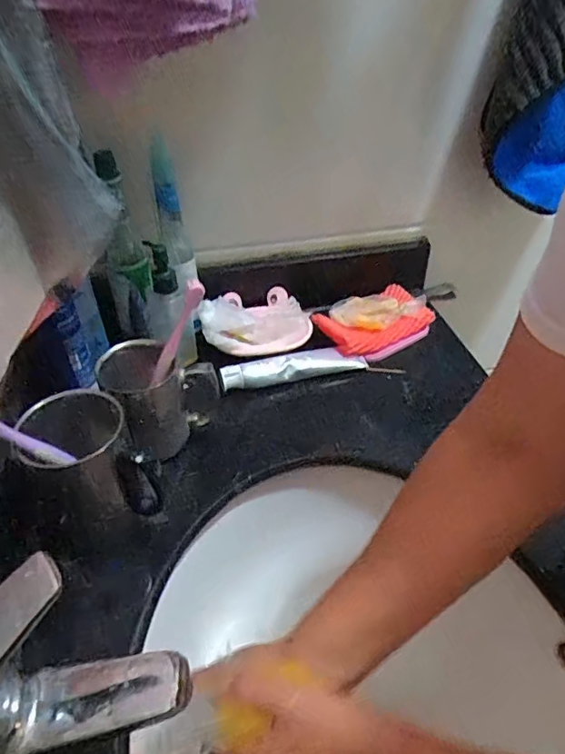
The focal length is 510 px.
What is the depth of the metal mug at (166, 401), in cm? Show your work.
Edges: (115, 345), (178, 453)
True size ≈ 12.6 cm
Apparent size = √((178 - 115)² + (453 - 345)²) = 125 px
Depth = focal length × true size / apparent size = 510 × 12.6 / 125 = 51.4 cm
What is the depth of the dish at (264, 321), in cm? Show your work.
Edges: (201, 330), (309, 317)
True size ≈ 14.0 cm
Apparent size = √((309 - 201)² + (330 - 317)²) = 109 px
Depth = focal length × true size / apparent size = 510 × 14.0 / 109 = 65.5 cm
